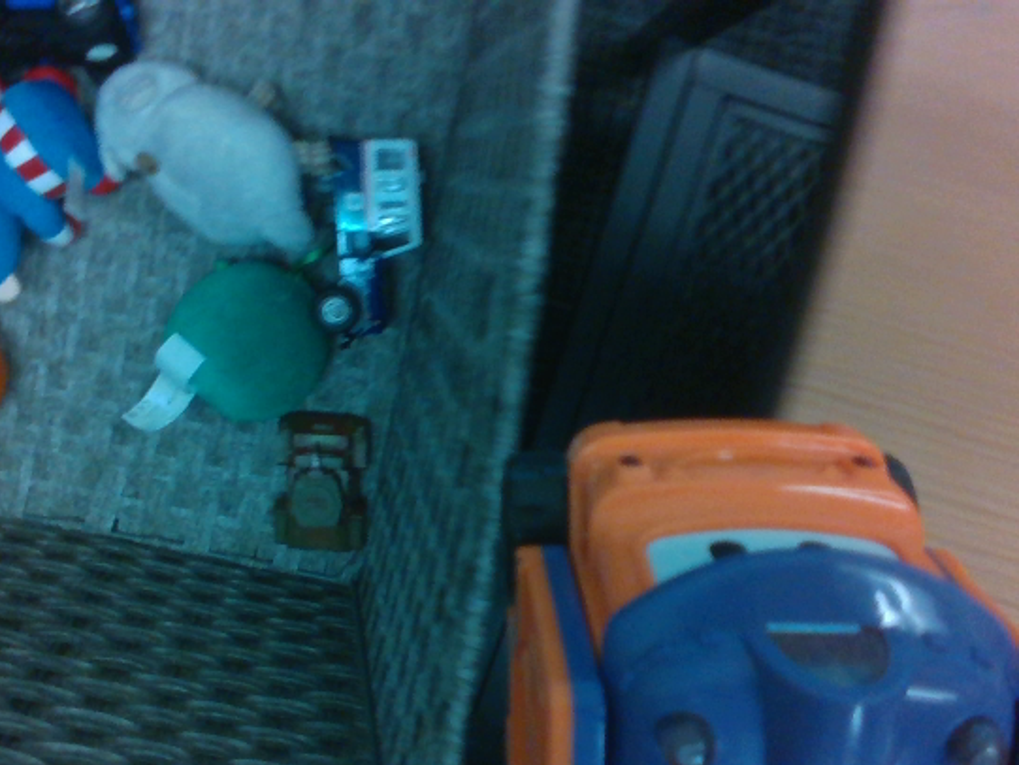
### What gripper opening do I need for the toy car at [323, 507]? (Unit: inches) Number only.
1.6

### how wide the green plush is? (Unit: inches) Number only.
2.6

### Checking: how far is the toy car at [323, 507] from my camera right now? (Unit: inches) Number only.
25.3

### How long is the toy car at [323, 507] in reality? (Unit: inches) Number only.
3.0

